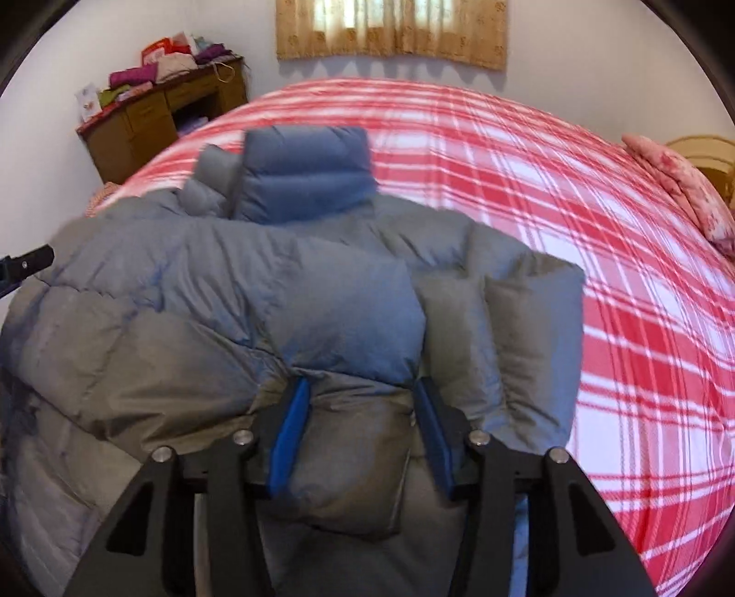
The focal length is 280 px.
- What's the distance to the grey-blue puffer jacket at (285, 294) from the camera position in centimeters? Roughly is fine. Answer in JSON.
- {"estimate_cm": 10}
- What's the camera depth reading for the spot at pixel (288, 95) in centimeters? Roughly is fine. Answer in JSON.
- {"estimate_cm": 59}
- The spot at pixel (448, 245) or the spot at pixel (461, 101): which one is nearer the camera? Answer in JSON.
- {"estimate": "spot at pixel (448, 245)"}
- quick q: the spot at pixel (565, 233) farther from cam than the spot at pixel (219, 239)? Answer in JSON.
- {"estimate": true}
